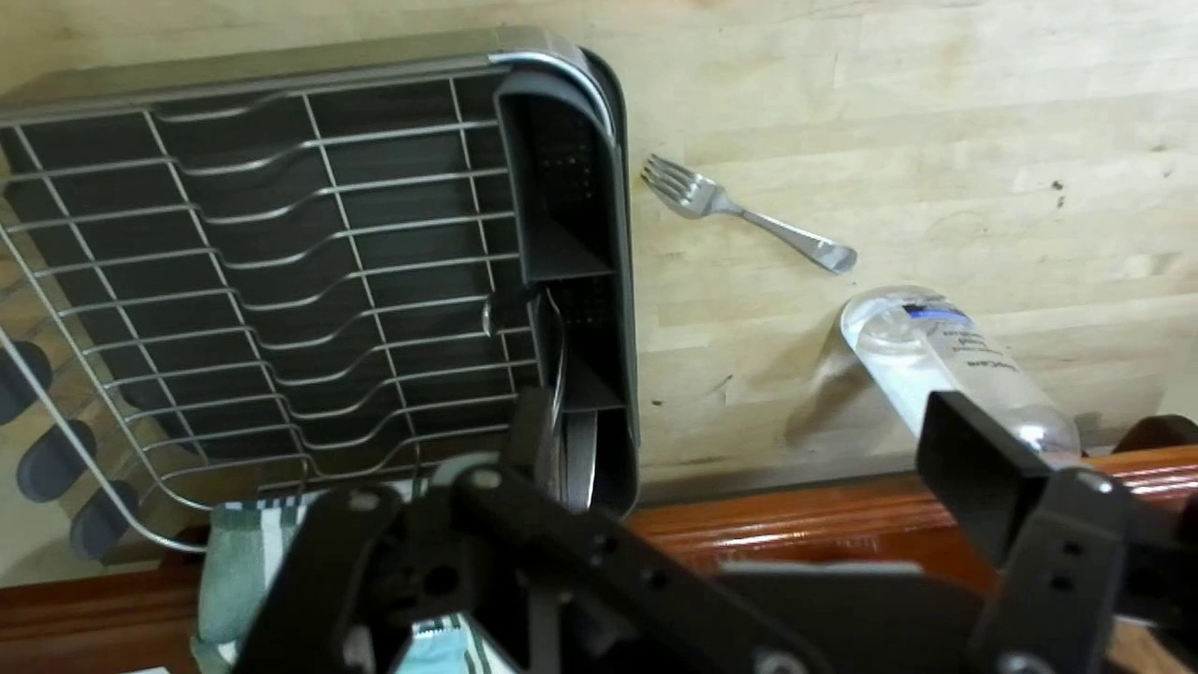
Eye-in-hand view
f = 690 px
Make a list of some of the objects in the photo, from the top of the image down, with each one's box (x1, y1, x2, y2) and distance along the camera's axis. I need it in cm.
dish drying rack: [0, 29, 638, 560]; 45.5 cm
metal fork: [641, 154, 857, 274]; 50.0 cm
clear plastic bottle: [840, 286, 1080, 455]; 55.0 cm
silver utensil: [563, 411, 597, 512]; 47.5 cm
green striped towel: [192, 492, 511, 674]; 47.6 cm

